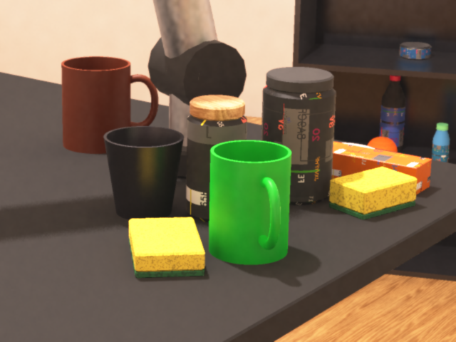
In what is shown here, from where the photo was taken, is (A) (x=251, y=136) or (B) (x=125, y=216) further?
(A) (x=251, y=136)

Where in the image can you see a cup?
(143, 169)

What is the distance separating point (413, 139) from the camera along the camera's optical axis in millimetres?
3462

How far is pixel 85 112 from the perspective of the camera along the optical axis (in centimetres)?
155.5

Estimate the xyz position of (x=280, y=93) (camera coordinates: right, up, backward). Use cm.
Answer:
(5.9, 8.7, -135.6)

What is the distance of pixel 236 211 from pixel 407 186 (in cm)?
27.0

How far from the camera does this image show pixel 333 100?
4.497ft

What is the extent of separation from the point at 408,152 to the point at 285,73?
207.1 cm

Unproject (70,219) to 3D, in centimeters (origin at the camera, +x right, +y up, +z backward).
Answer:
(-17.3, -5.3, -132.7)

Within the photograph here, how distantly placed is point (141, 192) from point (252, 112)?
11.820ft

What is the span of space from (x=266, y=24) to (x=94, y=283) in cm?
370.4

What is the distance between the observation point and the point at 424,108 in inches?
135.05

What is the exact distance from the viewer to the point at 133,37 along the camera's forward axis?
4923 mm

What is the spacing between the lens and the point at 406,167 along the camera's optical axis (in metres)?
1.426

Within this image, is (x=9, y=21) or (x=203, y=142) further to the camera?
(x=9, y=21)

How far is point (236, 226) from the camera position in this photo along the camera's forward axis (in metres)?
1.199

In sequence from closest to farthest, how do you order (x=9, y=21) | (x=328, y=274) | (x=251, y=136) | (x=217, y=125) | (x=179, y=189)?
(x=328, y=274) < (x=217, y=125) < (x=179, y=189) < (x=251, y=136) < (x=9, y=21)

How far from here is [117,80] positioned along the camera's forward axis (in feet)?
5.099
